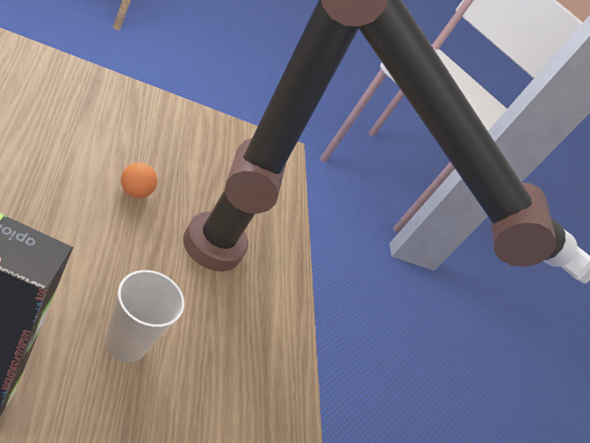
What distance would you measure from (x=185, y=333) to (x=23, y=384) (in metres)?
0.23

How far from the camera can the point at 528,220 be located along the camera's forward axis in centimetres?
83.0

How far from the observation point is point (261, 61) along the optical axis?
276.7 cm

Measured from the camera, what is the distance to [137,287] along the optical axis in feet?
2.86

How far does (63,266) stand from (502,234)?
0.53 metres

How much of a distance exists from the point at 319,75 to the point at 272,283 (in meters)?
0.40

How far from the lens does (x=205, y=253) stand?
1029mm

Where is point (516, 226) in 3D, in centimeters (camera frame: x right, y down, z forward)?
(27.8, 0.6, 83.2)

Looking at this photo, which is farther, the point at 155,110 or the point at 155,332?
the point at 155,110

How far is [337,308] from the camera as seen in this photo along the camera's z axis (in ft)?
6.66

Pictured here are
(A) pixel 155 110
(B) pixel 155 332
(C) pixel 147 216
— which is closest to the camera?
(B) pixel 155 332

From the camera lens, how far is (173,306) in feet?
2.85

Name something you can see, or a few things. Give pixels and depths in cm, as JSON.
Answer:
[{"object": "ball", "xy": [139, 180], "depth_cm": 104.2}, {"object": "cup", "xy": [147, 306], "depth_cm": 89.6}]

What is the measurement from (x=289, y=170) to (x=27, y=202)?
0.51 metres

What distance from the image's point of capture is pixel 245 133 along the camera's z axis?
1332 millimetres

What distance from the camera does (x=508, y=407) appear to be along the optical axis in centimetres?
209.6

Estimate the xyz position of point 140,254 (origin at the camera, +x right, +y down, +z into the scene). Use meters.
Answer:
(-0.231, 0.049, 1.011)

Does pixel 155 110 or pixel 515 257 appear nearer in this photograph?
pixel 515 257
